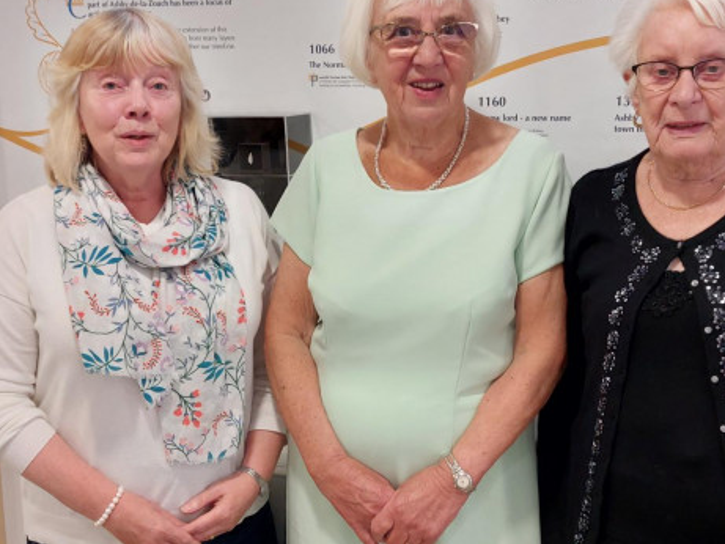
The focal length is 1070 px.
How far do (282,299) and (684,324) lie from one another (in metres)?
0.67

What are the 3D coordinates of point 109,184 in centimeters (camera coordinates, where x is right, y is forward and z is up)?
(-41, 177, 14)

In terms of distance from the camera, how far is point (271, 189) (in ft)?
7.08

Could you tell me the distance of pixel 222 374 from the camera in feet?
5.78

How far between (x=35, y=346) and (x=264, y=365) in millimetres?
391

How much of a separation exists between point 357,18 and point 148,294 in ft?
1.81

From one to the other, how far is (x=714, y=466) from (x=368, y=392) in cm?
55

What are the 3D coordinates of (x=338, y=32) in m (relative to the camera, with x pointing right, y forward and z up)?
(-0.04, 2.08, 0.46)

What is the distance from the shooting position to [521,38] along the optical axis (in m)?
1.97

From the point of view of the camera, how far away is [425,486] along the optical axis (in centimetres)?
167

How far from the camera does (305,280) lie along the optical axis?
1812 millimetres

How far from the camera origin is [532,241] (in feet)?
5.57

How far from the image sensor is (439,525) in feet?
5.53

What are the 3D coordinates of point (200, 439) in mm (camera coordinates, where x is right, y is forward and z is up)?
(-265, 1758, -276)

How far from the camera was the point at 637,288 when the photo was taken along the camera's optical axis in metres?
1.56

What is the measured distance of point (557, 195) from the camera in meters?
1.74

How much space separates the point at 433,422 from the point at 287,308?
32cm

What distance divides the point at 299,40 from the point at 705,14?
0.86m

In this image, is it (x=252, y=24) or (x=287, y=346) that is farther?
(x=252, y=24)

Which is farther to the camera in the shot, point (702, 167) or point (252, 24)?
point (252, 24)

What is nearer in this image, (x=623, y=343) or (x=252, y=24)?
(x=623, y=343)
